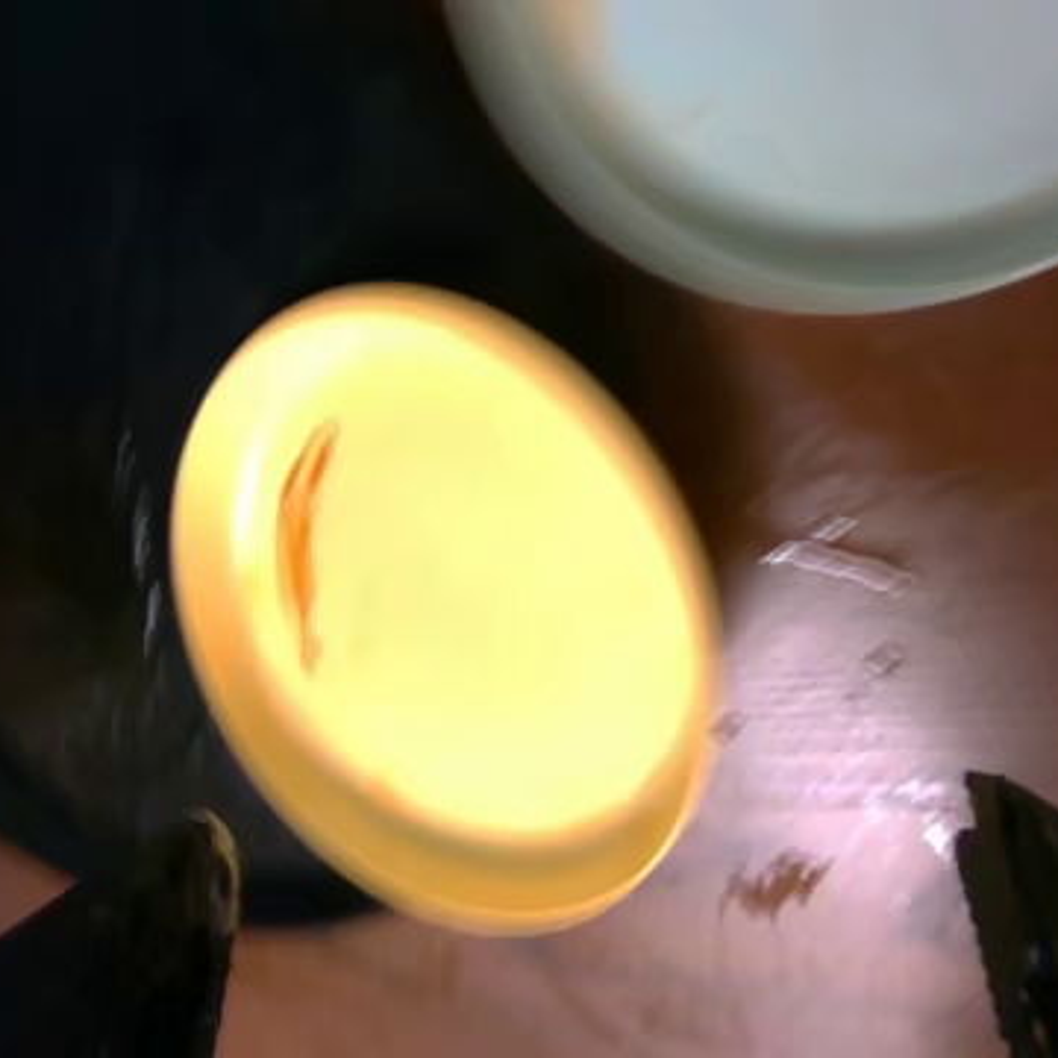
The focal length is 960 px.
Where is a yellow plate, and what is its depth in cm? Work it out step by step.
Location: (448, 612)
Opposite edges: (296, 306), (598, 911)
Apparent size = √((598 - 296)² + (911 - 306)²) = 676 px
Real size ≈ 20.4 cm
Distance = focal length × real size / apparent size = 960 × 20.4 / 676 = 29.0 cm
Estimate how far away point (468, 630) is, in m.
0.30
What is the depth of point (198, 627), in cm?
32.4
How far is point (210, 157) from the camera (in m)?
0.28
